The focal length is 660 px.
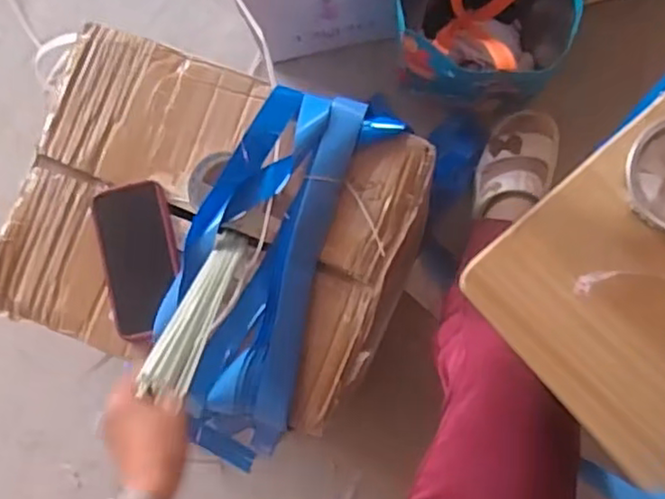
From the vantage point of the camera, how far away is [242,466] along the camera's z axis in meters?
1.04

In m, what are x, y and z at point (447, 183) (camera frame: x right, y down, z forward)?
(0.183, -0.099, 1.040)

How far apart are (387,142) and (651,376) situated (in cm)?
38.1

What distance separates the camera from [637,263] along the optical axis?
48.1 centimetres

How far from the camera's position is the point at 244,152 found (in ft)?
2.37

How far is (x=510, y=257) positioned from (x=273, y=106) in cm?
35.5

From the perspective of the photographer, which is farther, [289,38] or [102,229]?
[289,38]

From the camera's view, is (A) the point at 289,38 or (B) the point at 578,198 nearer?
(B) the point at 578,198

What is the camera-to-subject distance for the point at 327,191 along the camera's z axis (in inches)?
28.66

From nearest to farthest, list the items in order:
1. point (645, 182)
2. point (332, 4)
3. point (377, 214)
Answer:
point (645, 182) < point (377, 214) < point (332, 4)

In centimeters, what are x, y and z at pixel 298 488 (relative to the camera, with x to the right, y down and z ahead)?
(-5.3, 38.4, 102.5)

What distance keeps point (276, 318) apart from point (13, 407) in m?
0.63

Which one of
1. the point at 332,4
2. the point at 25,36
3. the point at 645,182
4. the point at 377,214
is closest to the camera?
the point at 645,182

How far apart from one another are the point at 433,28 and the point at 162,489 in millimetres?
767

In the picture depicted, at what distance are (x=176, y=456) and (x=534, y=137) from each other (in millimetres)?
727

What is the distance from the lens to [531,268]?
495 millimetres

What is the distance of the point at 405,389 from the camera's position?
38.72 inches

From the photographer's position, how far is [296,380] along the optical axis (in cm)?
72.1

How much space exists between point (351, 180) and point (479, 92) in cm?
31.3

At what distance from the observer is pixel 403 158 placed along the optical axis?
733 millimetres

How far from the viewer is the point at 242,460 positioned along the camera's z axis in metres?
1.04

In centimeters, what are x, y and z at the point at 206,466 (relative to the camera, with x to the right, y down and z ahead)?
(-20.0, 34.8, 103.5)
